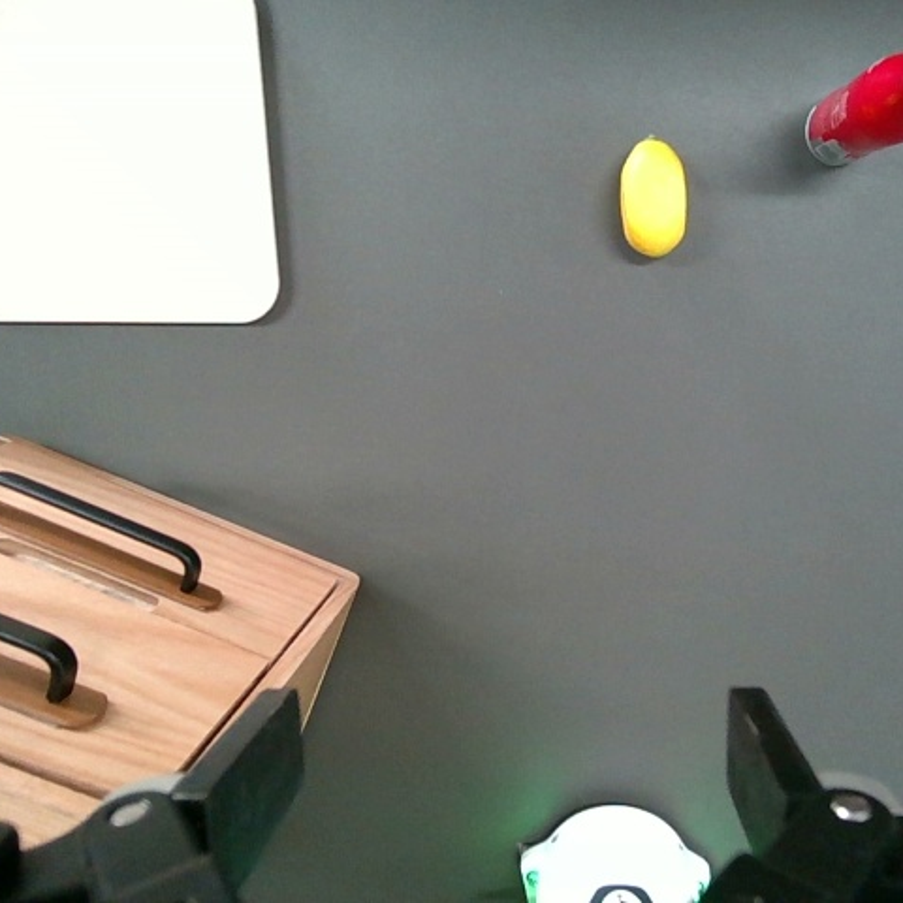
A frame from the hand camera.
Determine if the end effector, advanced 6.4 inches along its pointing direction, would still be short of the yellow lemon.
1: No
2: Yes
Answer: 2
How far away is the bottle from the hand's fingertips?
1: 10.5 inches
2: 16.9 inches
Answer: 2
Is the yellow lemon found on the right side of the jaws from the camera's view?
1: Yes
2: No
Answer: 1
